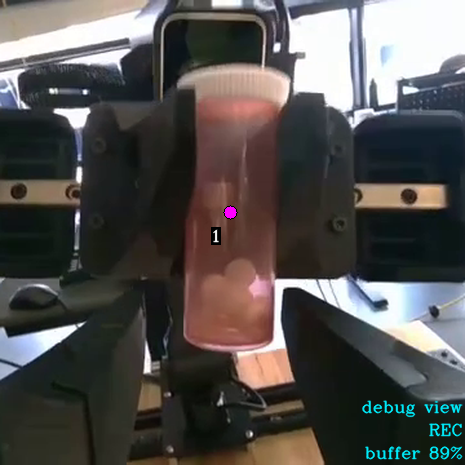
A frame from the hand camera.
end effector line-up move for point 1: 0.3 centimeters to the right, 2.0 centimeters up
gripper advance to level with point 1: 1.6 centimeters
